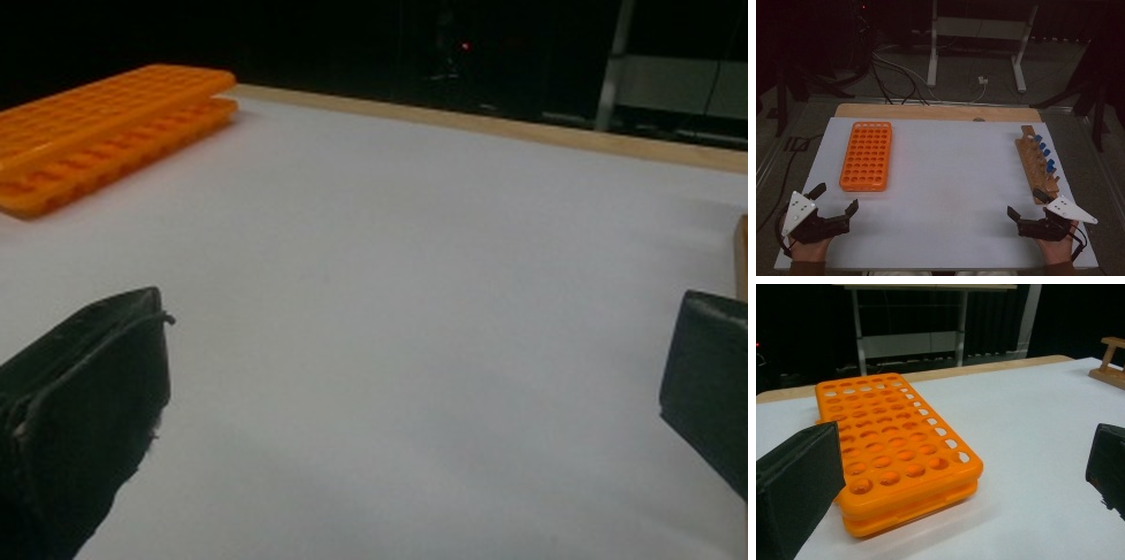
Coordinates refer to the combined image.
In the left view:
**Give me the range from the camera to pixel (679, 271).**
280 mm.

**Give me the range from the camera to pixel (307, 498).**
185 mm.

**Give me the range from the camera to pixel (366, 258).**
307 mm.

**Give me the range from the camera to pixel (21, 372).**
60 mm.

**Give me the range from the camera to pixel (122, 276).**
305 mm.

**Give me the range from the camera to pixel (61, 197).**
383 mm.

